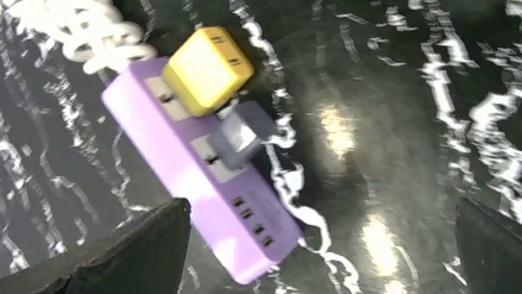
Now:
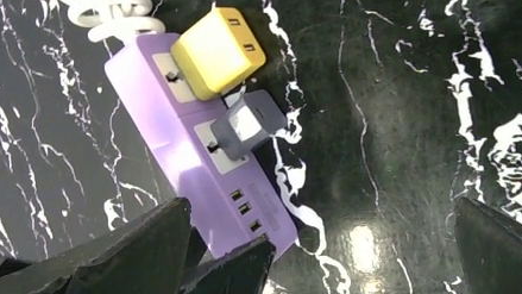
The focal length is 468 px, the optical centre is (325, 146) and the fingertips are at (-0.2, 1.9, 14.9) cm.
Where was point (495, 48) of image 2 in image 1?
[461, 34]
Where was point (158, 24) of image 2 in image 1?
[150, 50]
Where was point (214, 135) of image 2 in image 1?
[210, 148]
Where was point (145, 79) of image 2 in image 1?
[141, 103]
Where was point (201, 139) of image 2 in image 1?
[198, 153]
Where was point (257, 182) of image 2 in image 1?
[256, 189]
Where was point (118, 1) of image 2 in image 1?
[109, 34]
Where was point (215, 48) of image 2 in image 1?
[202, 66]
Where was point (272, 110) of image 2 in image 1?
[263, 118]
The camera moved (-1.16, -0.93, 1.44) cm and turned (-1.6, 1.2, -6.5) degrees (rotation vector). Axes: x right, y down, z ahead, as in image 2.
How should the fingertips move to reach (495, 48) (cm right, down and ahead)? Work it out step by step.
Match in image 1: (461, 34)
Lens distortion: small
Without the rotation = (461, 34) rotated by (1.6, -1.2, 6.5) degrees = (464, 36)
Parallax in x = 464 - 495 = -31 px
Pixels from centre = 464 - 325 = 139 px
Depth = (focal length × move right - pixels from centre × move ahead) / parallax = (468 × (-1.16) - 139 × 1.44) / (-31) = (-542.88 - 200.16) / (-31) = -743.04 / (-31) = 24.0 cm
Right of the camera = (x - centre x) × depth / focal length = (495 - 325) × 24.0 / 468 = 8.7 cm
Down from the camera = (y - centre y) × depth / focal length = (48 - 146) × 24.0 / 468 = -5.0 cm
From the fingertips = (right, down, depth) - fingertips = (8.7, -5.0, 24.0) - (-0.2, 1.9, 14.9) = (8.9, -6.9, 9.1) cm
Would the fingertips close on that exact spot? no
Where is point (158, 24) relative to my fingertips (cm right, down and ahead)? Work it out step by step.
Match in image 1: (150, 50)
Lens distortion: small
Without the rotation = (150, 50) rotated by (1.6, -1.2, 6.5) degrees = (150, 15)
Parallax in y = 15 - 24 = -9 px, too small to triangulate
Depth ≈ 30.2 cm
Right of the camera ≈ -10.9 cm
Down from the camera ≈ -8.0 cm
From the fingertips = (right, down, depth) - fingertips = (-10.9, -8.0, 30.2) - (-0.2, 1.9, 14.9) = (-10.7, -9.9, 15.3) cm
Would the fingertips close on that exact spot? no
